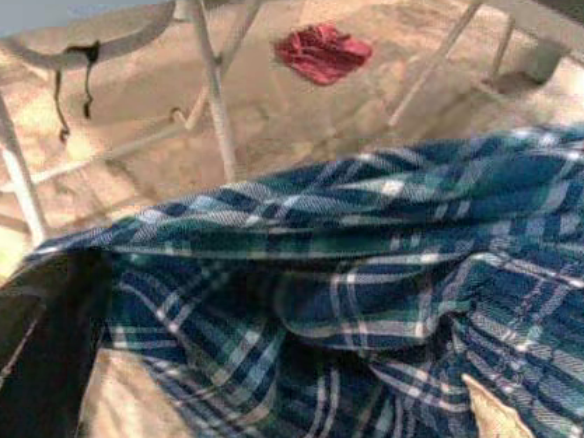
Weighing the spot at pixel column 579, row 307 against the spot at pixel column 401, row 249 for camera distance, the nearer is the spot at pixel column 579, row 307.
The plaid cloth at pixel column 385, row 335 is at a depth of 108 mm.
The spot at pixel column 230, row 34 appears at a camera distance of 855 mm.
